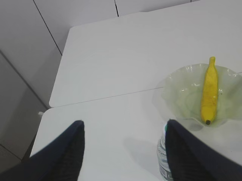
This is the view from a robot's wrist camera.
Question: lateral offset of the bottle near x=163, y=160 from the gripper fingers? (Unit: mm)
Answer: Right by 70 mm.

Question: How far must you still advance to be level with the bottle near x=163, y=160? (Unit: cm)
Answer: Around 15.7 cm.

